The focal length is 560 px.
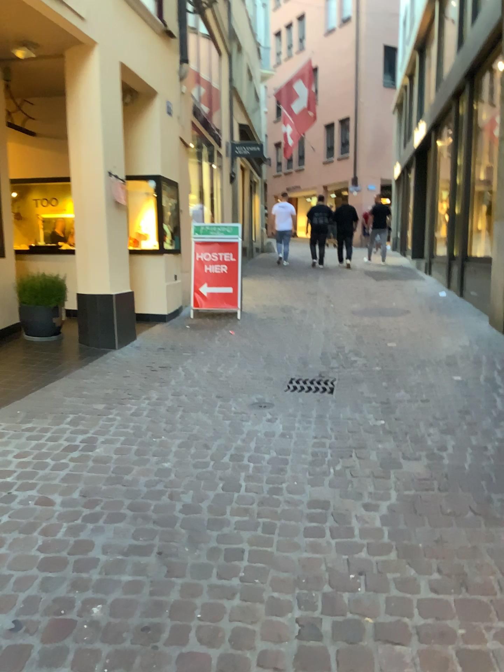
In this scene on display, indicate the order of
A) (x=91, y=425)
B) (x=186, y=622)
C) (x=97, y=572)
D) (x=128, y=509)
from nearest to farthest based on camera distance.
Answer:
1. (x=186, y=622)
2. (x=97, y=572)
3. (x=128, y=509)
4. (x=91, y=425)

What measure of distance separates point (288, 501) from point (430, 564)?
694 mm

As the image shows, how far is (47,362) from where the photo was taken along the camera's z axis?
473 centimetres

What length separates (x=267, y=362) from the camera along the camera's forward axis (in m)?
4.83

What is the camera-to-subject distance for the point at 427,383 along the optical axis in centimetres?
406

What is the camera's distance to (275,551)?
2131 millimetres

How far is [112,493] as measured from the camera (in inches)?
100

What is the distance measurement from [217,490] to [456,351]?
10.2 feet

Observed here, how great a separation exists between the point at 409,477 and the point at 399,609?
92 cm

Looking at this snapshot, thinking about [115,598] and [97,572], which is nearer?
[115,598]

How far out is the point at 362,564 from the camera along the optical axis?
202 centimetres

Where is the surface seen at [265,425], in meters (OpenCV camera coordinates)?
(0.09, 0.59, 3.39)

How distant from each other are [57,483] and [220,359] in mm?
2404

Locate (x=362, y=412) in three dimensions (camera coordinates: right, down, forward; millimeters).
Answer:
(711, 533, 3555)

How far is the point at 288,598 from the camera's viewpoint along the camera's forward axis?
1.87 metres

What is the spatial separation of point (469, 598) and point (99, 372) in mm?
3319

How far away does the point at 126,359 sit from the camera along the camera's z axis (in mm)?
4902

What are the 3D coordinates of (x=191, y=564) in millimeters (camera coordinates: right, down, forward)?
(-217, 864, 2041)

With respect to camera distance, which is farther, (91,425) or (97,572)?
(91,425)

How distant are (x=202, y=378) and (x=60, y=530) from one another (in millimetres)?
2182

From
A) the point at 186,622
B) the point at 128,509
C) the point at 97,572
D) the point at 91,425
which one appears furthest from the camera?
the point at 91,425

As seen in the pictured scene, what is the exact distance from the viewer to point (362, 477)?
8.78 ft
